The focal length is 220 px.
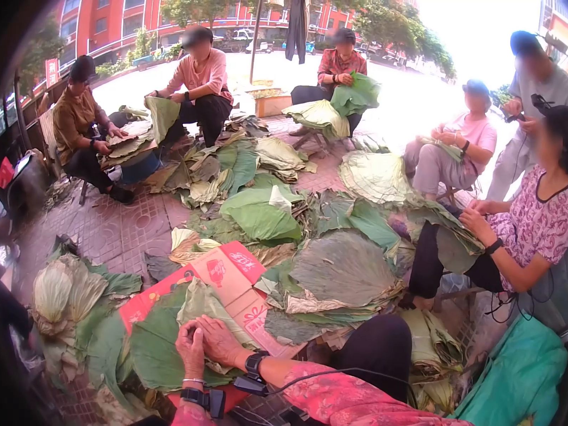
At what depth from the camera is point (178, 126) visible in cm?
141.9

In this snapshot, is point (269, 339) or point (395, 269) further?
point (395, 269)

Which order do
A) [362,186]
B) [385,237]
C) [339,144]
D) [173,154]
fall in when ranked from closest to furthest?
1. [385,237]
2. [362,186]
3. [173,154]
4. [339,144]

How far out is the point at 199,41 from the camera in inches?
41.62

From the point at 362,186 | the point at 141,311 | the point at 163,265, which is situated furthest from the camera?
the point at 362,186

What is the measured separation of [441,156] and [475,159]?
24.9 centimetres

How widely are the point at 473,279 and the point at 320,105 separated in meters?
1.383

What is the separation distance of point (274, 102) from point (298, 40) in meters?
0.686

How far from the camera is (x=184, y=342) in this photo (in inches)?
14.96

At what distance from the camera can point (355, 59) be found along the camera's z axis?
1.356 metres

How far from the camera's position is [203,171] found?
116.4cm

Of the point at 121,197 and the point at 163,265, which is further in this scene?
the point at 121,197

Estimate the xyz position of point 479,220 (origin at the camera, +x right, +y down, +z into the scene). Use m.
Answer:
(0.600, 0.018, 0.473)

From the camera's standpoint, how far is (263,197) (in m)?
1.007

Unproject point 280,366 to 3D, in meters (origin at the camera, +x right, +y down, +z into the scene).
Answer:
(-0.015, 0.287, 0.335)

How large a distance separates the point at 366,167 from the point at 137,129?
5.002ft

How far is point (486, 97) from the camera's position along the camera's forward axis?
703 mm

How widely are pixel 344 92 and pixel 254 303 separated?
4.602ft

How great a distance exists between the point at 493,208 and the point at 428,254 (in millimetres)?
394

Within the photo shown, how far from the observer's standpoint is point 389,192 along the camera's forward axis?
3.897ft

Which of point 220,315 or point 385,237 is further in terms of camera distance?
point 385,237

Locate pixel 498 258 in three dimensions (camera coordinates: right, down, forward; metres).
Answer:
(0.651, 0.136, 0.411)

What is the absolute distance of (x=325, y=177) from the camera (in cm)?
136.7
